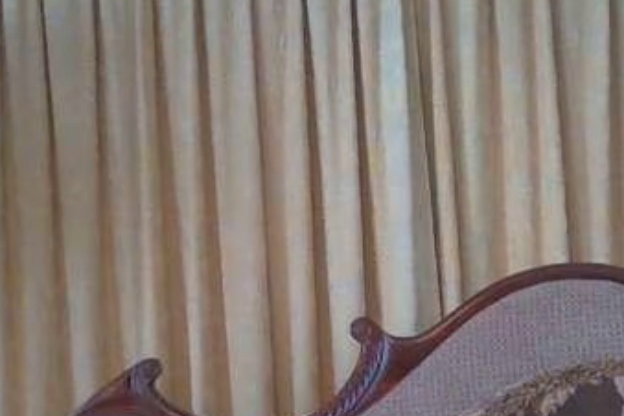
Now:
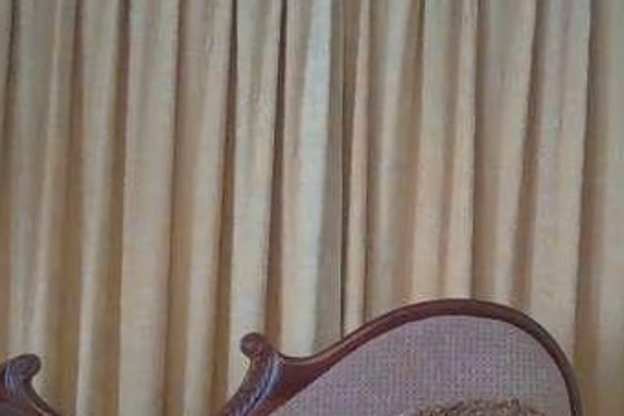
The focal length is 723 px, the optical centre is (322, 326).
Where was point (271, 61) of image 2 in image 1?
[346, 50]
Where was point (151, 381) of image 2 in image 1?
[262, 375]
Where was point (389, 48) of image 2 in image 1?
[461, 21]
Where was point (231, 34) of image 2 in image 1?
[303, 28]
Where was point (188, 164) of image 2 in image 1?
[275, 161]
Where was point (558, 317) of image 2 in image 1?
out of view
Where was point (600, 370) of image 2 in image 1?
out of view
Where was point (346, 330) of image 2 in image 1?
[449, 306]
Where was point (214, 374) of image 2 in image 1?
[320, 362]
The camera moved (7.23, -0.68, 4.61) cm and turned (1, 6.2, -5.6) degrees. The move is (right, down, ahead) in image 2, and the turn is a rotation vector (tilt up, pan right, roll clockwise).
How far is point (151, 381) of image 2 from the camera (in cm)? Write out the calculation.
Same point in image 1: (262, 375)
Lens distortion: small
Without the rotation = (262, 375) rotated by (-1, -6.2, 5.6) degrees = (177, 378)
Shift in x = 177 − 151 = 26 px
Pixels from centre = 177 − 322 = -145 px
Depth = (focal length × move right − pixels from centre × move ahead) / shift = (723 × 7.23 − (-145) × 4.61) / 26 = (5227.29 − (-668.45)) / 26 = 5895.74 / 26 = 226.8 cm
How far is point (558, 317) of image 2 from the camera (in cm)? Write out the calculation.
Same point in image 1: out of view, so can't triangulate
Depth by eye ≈ 231.6 cm
